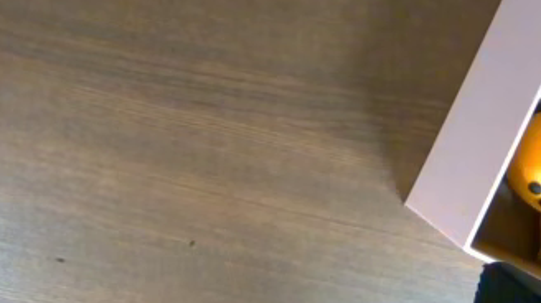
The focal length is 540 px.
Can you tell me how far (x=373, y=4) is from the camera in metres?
0.39

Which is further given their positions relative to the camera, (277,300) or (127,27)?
(277,300)

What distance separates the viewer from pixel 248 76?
1.270 feet

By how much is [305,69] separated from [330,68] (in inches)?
0.71

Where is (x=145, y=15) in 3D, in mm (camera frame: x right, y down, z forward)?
(-91, -99, 377)

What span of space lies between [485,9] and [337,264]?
8.47 inches

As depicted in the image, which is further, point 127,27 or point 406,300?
point 406,300

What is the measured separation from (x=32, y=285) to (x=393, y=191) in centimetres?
27.9

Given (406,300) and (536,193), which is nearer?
(536,193)

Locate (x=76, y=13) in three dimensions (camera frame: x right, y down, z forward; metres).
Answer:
(-0.142, -0.100, 0.374)

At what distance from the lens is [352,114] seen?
395 mm

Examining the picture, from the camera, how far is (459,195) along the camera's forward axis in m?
0.33

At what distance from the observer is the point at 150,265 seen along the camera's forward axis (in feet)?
1.32

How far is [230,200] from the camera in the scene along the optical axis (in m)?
0.40

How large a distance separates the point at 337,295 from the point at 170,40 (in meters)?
0.23

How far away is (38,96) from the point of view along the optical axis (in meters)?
0.38

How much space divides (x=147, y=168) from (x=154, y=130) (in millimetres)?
29

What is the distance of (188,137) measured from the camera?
1.283 ft

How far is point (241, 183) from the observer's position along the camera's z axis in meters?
0.40

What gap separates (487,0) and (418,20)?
52 mm

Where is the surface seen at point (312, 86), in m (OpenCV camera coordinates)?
(0.030, -0.048, 0.391)
